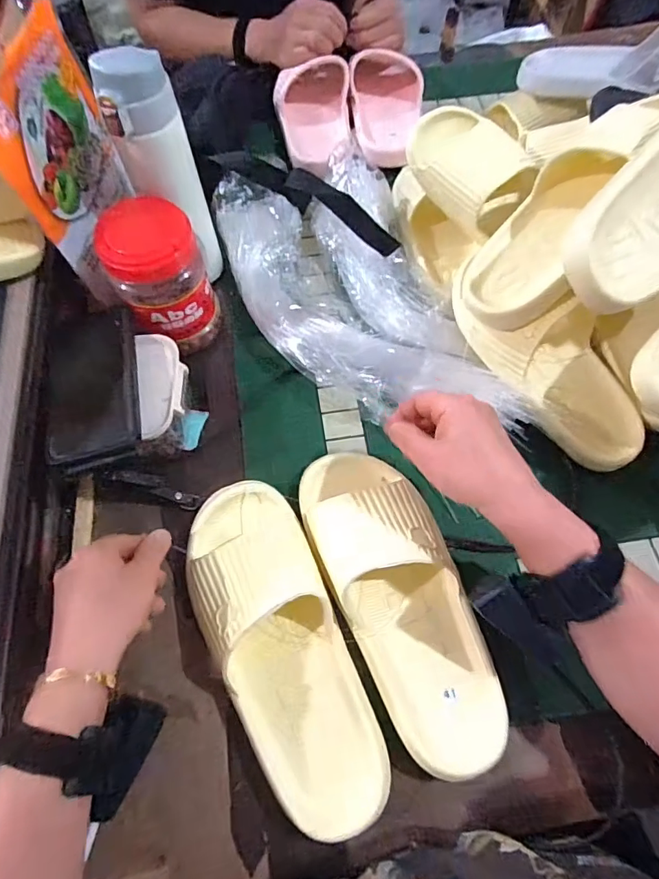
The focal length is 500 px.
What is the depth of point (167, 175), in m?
0.45
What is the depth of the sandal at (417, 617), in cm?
39.9
